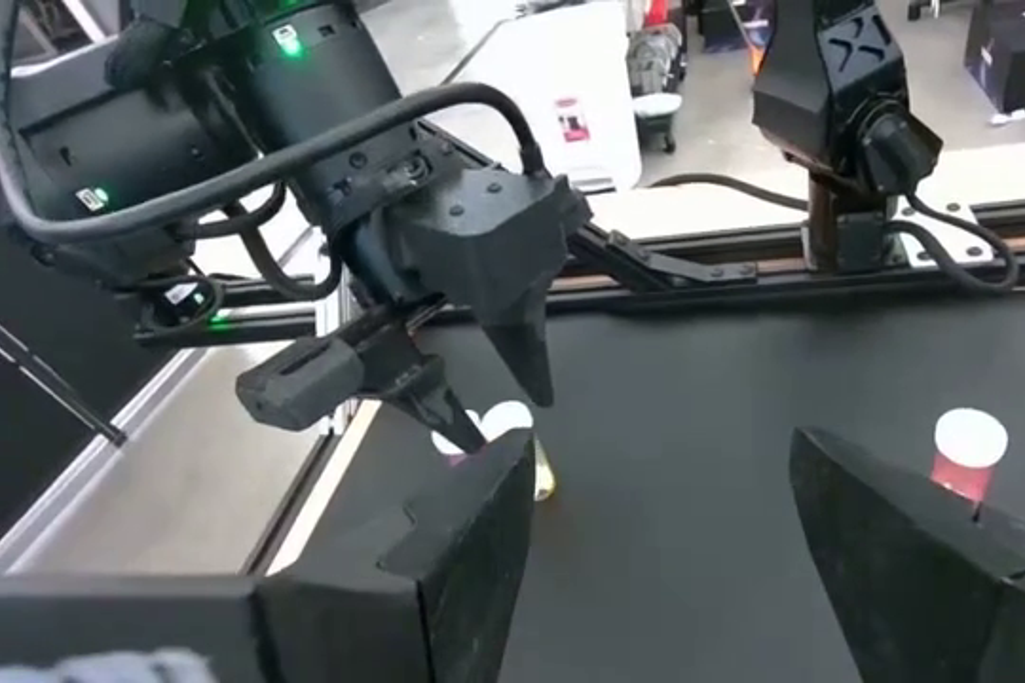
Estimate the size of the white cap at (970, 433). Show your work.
Actual size ~ 2.6 cm
Edge pixels: (970, 408), (970, 467)
Apparent size = 467 - 408 = 59 px
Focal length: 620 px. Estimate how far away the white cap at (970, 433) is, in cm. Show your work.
Distance = focal length * actual size / apparent size = 620 * 2.6 / 59 = 27.3 cm
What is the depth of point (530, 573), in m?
0.327
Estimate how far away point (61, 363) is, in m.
1.779
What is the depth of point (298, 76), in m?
0.213
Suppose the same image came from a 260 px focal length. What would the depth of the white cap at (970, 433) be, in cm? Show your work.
Distance = focal length * actual size / apparent size = 260 * 2.6 / 59 = 11.5 cm
